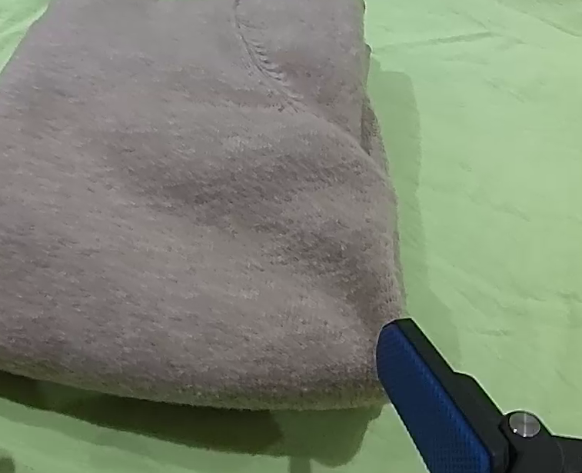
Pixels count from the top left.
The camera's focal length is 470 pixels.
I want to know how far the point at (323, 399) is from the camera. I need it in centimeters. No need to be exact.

Roughly 15 cm from the viewpoint.

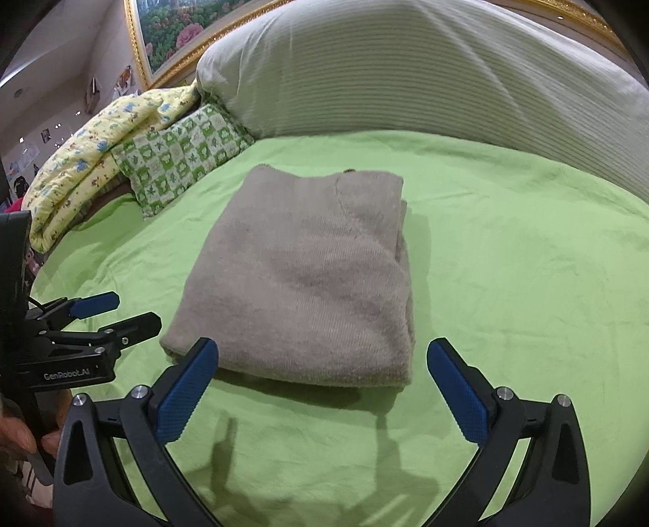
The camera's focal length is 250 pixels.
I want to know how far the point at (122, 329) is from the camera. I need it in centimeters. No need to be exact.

Roughly 11 cm from the viewpoint.

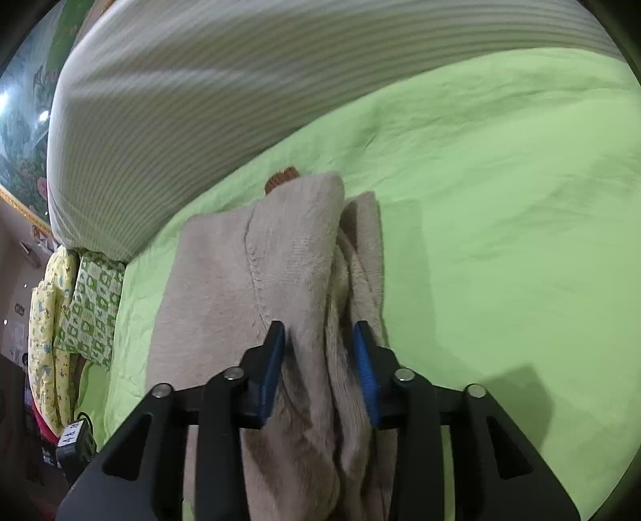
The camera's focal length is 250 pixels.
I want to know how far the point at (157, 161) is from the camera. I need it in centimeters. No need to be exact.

Roughly 25 cm from the viewpoint.

